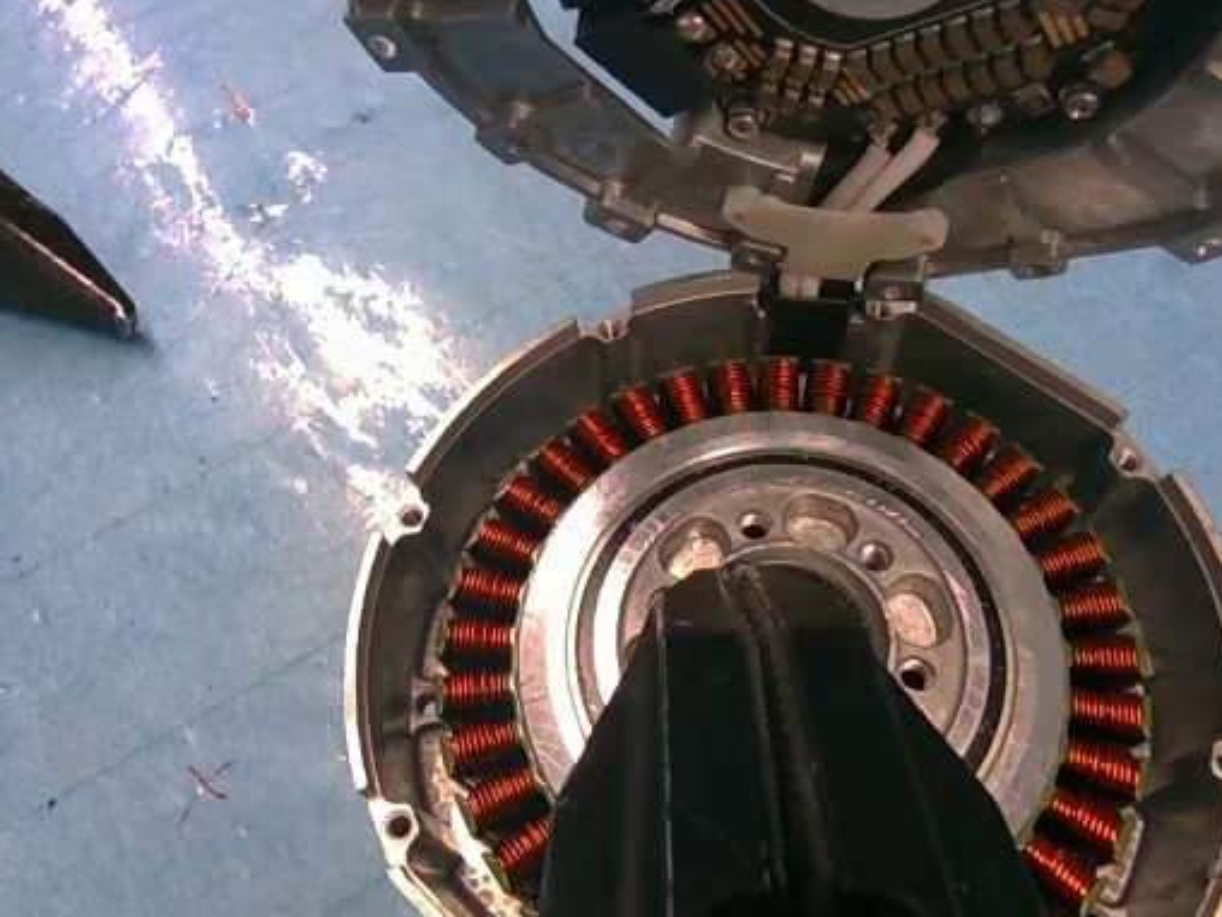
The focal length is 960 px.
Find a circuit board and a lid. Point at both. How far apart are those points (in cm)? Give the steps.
Circuit board: pixel (840, 25), depth: about 8.9 cm
Lid: pixel (1059, 90), depth: about 9.0 cm
Offset across the image: about 2.2 cm
Depth offset = 9.0 - 8.9 = 0.1 cm
Distance = sqrt(offset across the image^2 + depth offset^2) = sqrt(2.2^2 + 0.1^2) = 2.2 cm
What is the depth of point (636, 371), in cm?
13.1
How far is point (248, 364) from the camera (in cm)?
16.5
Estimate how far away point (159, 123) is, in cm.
19.0
